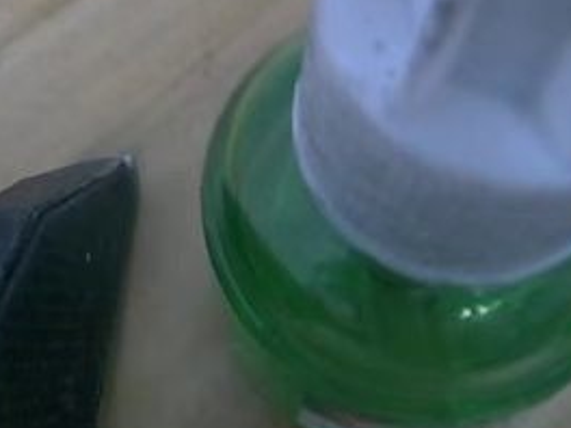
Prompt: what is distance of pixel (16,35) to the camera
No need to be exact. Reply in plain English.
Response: It's roughly 12 centimetres from the lens.

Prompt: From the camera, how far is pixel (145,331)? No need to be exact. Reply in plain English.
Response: I'd estimate 10 centimetres.

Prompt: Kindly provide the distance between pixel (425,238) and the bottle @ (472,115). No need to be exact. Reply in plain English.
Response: I get 1 centimetre.

